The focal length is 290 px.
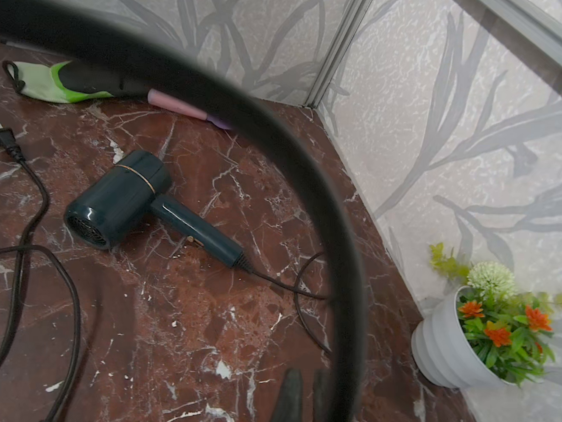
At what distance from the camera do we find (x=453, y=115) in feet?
1.612

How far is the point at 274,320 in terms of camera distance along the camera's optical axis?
0.399 metres

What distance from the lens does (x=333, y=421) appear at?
0.063 meters

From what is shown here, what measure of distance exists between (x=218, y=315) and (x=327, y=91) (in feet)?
2.127

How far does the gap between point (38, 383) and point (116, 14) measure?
0.599 m

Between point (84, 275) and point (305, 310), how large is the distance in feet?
0.929

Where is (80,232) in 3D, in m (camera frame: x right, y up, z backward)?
(-0.235, -0.024, -0.358)

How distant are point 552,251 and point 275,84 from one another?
0.687 m

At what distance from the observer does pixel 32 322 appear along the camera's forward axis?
30.9 cm

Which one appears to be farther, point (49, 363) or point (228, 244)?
point (228, 244)

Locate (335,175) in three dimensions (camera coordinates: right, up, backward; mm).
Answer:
(128, 76, -657)

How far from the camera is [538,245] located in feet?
1.253

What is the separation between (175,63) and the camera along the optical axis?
4.6 cm

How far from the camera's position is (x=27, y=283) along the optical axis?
0.327 m

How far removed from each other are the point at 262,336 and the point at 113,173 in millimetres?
270

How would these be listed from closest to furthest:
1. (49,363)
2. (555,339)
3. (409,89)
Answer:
(49,363) → (555,339) → (409,89)

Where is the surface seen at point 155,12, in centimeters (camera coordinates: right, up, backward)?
(-24.8, 37.0, -60.4)

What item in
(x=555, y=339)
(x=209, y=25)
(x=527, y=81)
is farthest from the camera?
(x=209, y=25)

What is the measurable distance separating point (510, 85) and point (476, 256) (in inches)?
10.04

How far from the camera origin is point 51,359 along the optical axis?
296 mm

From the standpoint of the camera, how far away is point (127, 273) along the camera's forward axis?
14.50 inches

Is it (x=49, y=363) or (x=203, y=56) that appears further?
(x=203, y=56)

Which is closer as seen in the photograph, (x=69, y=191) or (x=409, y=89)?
(x=69, y=191)
